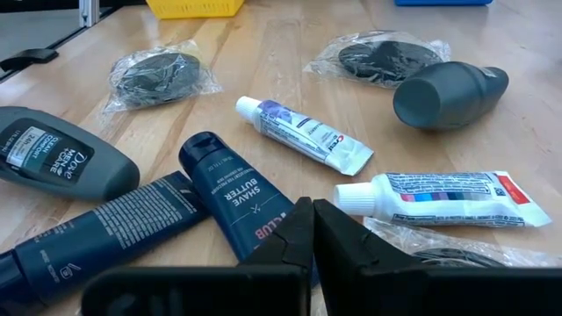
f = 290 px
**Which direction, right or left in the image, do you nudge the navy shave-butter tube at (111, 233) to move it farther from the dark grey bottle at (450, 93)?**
Left

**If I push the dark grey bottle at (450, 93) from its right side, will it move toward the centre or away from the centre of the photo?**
Toward the centre

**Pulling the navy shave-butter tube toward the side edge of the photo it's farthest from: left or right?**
Right

